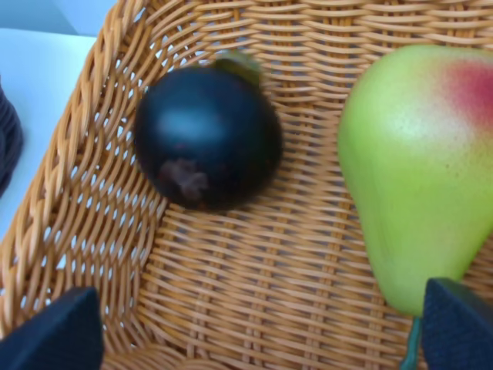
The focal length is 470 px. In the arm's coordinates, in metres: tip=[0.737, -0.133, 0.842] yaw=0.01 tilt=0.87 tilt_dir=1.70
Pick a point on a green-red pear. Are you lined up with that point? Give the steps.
Green-red pear: at (420, 169)
Spot straight below the gripper: (277, 351)
Offset right in the picture ~ 0.053 m
Offset up in the picture ~ 0.048 m
Picture right, in the arm's axes = (cos(yaw), sin(yaw)) = (cos(0.01), sin(0.01)) = (1.000, 0.010)
Picture up, in the arm's axes = (-sin(yaw), cos(yaw)) = (-0.010, 1.000)
Move = offset right * picture right + offset up * picture up = 0.053 * (1.000, 0.010) + 0.048 * (-0.010, 1.000) = (0.053, 0.049) m
Goal = tip + move = (0.737, -0.133) + (0.053, 0.049) = (0.790, -0.084) m
Length of the move = sqrt(0.053**2 + 0.049**2) = 0.072 m
Lined up (within 0.02 m)? 0.072 >= 0.02, so no
